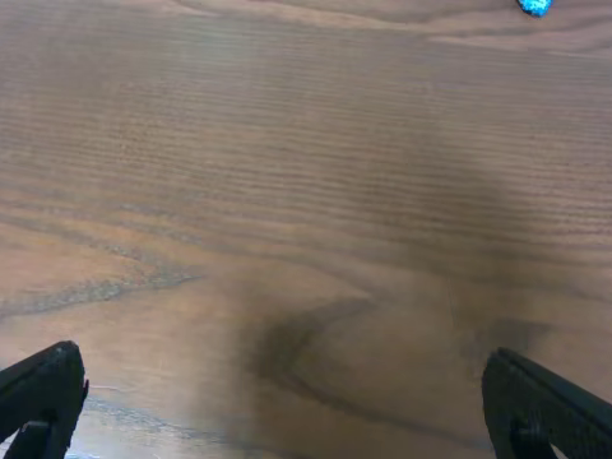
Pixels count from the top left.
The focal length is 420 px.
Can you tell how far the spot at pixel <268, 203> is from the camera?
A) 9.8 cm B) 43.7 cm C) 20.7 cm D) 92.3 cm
C)
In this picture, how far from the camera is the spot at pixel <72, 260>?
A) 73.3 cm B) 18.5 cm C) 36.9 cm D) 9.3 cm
B)
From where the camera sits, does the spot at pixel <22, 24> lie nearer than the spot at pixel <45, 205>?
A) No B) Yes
A)
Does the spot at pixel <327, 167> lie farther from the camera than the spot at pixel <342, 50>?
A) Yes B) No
B)
